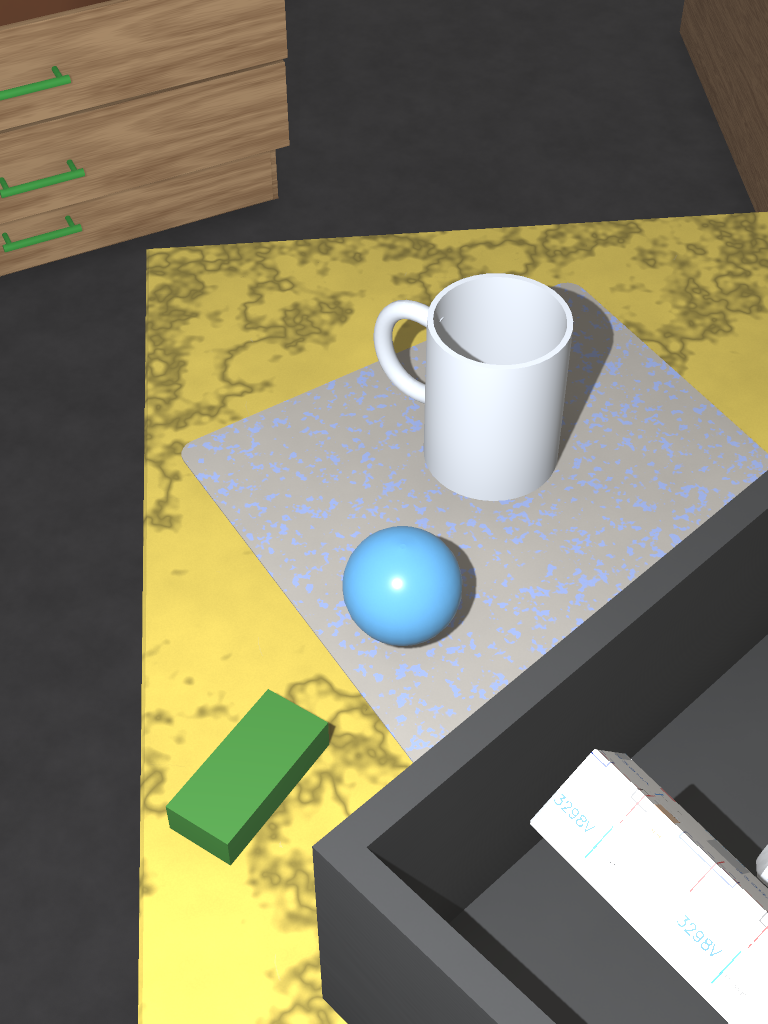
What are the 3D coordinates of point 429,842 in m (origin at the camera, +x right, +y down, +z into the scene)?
(0.017, 0.123, 0.576)

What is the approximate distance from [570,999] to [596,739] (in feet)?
0.345

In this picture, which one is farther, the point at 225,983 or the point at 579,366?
the point at 579,366

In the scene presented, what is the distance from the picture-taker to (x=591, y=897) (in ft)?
2.138

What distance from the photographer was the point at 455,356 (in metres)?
0.744

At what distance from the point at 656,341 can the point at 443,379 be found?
0.186 meters

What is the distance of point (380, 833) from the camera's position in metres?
0.539

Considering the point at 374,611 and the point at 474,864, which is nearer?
the point at 474,864

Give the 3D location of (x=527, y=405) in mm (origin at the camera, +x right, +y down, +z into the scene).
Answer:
(70, -52, 759)

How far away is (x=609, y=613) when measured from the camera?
1.984ft

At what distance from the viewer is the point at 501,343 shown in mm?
817

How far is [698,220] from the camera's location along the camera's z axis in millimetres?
968

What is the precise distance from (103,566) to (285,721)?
4.009ft

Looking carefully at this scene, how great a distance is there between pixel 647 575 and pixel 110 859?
1.119m

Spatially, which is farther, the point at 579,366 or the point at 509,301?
the point at 579,366

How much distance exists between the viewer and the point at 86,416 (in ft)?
6.737

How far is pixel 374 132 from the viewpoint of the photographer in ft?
8.177
